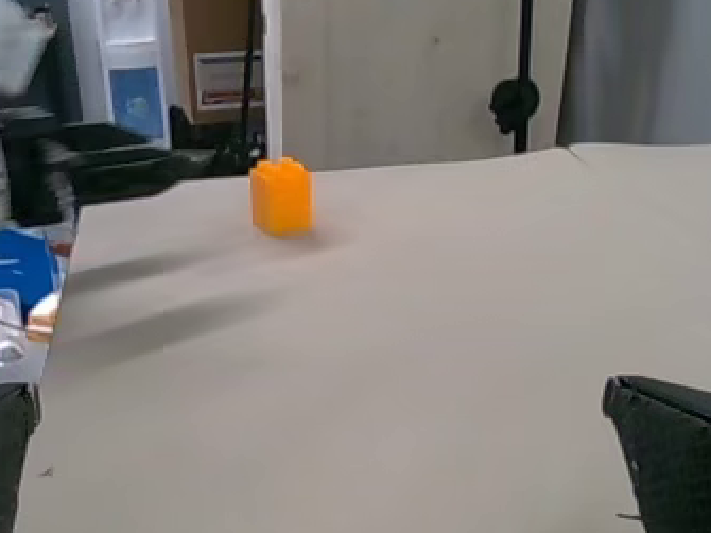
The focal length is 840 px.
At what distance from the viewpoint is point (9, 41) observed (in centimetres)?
40.3

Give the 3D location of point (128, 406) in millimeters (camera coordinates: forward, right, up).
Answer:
(355, -99, -61)

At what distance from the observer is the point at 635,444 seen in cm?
10.1

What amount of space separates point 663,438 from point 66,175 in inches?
14.88

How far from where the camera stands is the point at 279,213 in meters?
0.56

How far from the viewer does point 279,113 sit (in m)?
1.20

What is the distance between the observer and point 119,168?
43.4cm

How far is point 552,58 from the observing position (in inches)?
50.49

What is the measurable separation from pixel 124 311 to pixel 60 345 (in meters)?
0.05

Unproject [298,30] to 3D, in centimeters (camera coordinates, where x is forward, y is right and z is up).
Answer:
(116.1, -8.0, 31.7)

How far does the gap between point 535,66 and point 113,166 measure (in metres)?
0.96

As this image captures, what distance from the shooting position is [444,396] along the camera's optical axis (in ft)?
1.18

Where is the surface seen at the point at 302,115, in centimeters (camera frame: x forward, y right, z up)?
(120.8, -7.8, 21.2)

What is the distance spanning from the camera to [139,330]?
42.8 cm

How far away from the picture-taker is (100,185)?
430 millimetres

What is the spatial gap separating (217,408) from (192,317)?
10.0 centimetres

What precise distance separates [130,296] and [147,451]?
162 millimetres
